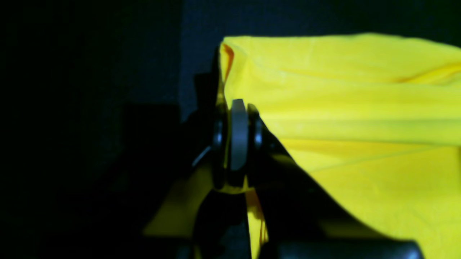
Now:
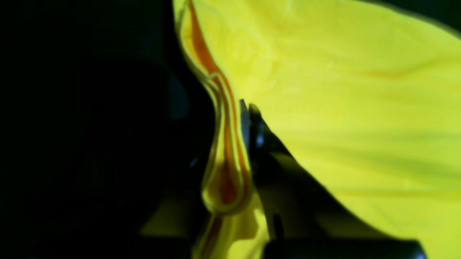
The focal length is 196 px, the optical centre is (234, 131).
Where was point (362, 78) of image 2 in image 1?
[317, 102]
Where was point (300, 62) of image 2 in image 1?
[263, 98]
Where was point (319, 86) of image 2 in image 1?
[281, 114]
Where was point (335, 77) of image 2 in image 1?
[294, 105]
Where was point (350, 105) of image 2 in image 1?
[310, 125]
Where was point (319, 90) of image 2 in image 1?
[282, 117]
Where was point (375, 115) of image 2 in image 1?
[333, 131]
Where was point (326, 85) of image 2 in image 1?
[287, 113]
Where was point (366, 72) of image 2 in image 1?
[320, 97]
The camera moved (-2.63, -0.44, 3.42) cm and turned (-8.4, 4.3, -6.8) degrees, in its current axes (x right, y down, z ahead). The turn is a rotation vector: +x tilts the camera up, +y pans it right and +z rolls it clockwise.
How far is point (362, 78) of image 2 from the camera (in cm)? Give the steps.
Same point in image 1: (317, 102)
Lens distortion: small
With the camera's turn undone = (317, 102) rotated by (8.4, -4.3, 6.8) degrees = (307, 82)
Shift in x = 307 − 362 = -55 px
Pixels from centre = 307 − 234 = 73 px
Depth = (focal length × move right − pixels from centre × move ahead) ÷ shift = (196 × (-2.63) − 73 × 3.42) ÷ (-55) = (-515.48 − 249.66) ÷ (-55) = -765.14 ÷ (-55) = 13.9 cm
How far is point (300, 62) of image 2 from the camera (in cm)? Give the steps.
Same point in image 1: (263, 98)
Lens distortion: small
With the camera's turn undone = (263, 98) rotated by (8.4, -4.3, 6.8) degrees = (254, 71)
Shift in x = 254 − 300 = -46 px
Pixels from centre = 254 − 234 = 20 px
Depth = (focal length × move right − pixels from centre × move ahead) ÷ shift = (196 × (-2.63) − 20 × 3.42) ÷ (-46) = (-515.48 − 68.4) ÷ (-46) = -583.88 ÷ (-46) = 12.7 cm
